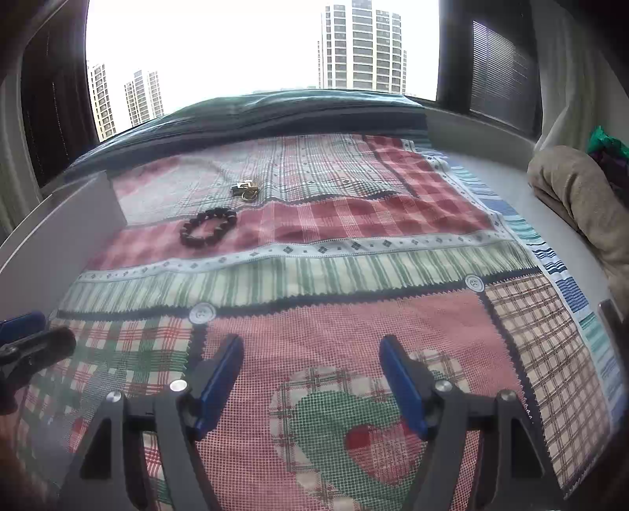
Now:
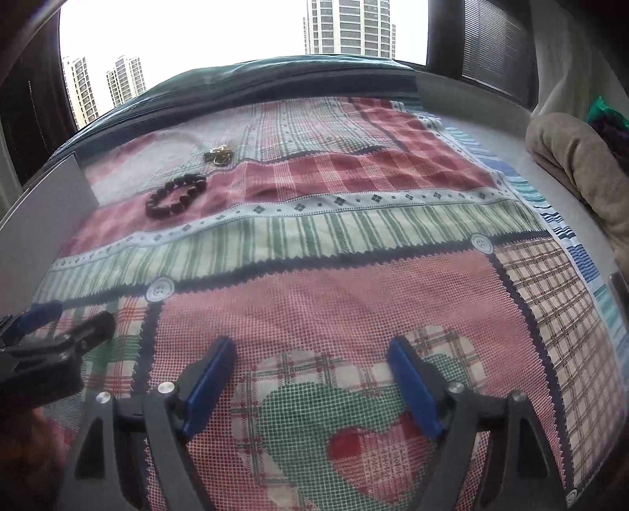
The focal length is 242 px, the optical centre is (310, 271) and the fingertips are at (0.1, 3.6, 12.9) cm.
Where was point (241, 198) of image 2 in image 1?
[271, 238]
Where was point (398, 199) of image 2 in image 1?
[405, 244]
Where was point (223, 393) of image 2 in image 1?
[262, 400]
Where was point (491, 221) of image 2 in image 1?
[485, 262]
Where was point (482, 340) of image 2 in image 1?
[469, 362]
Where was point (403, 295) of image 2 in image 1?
[406, 325]
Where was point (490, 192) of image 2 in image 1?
[487, 234]
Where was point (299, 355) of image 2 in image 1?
[323, 370]
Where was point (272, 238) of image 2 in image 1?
[301, 276]
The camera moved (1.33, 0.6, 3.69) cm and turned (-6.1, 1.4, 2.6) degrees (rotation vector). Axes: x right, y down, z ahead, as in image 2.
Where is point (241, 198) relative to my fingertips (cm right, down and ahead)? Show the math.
Same point in image 1: (271, 238)
Lens distortion: too large to triangulate
Estimated depth ≈ 19.8 cm
Right of the camera ≈ -6.0 cm
Down from the camera ≈ -6.3 cm
From the fingertips = (right, down, depth) − fingertips = (-6.0, -6.3, 19.8) − (0.1, 3.6, 12.9) = (-6.1, -9.9, 6.9) cm
Between the fingers? no
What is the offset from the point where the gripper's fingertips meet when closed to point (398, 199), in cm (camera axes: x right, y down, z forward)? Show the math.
Same point in image 1: (405, 244)
Lens distortion: too large to triangulate
Estimated depth ≈ 19.6 cm
Right of the camera ≈ 7.7 cm
Down from the camera ≈ -6.4 cm
From the fingertips = (right, down, depth) − fingertips = (7.7, -6.4, 19.6) − (0.1, 3.6, 12.9) = (7.6, -10.0, 6.7) cm
Between the fingers? no
